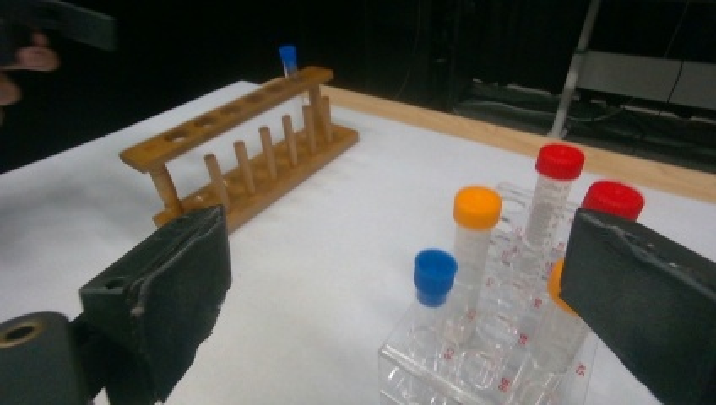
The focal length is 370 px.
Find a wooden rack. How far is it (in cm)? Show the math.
Position in the image: (245, 189)
Edges: (160, 198), (330, 118)
Size in the image = √((330 - 160)² + (198 - 118)²) = 188 px
True size ≈ 19.2 cm
Depth = focal length × true size / size in the image = 370 × 19.2 / 188 = 37.8 cm
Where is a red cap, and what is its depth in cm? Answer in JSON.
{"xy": [559, 159], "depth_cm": 17.8}
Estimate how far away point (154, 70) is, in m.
0.998
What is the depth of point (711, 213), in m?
0.326
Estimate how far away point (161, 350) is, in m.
0.061
